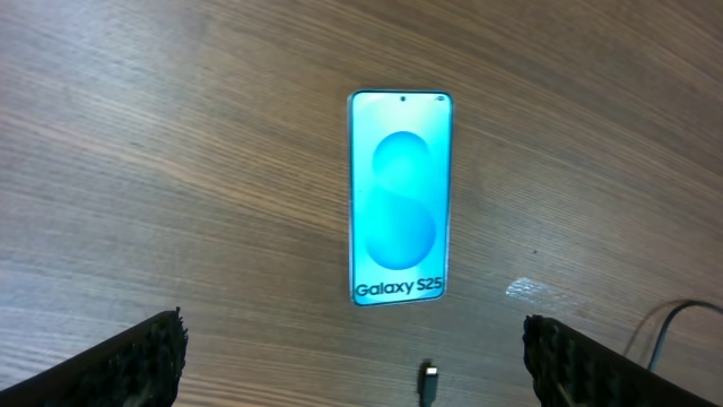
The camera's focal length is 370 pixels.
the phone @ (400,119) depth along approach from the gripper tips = 165 millimeters
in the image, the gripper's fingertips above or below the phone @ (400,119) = below
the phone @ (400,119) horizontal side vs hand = right
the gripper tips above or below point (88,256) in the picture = below
